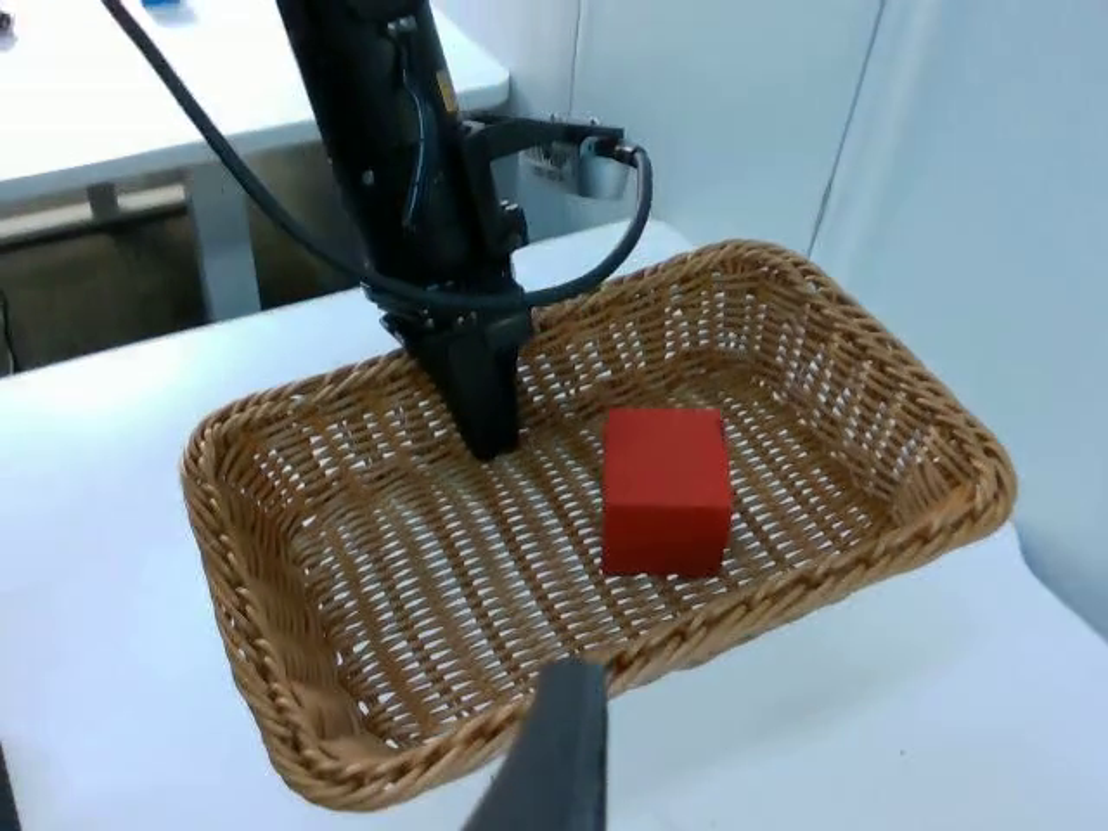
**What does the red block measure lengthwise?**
0.069m or so.

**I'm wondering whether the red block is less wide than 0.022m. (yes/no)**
No

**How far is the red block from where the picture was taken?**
0.418m, roughly.

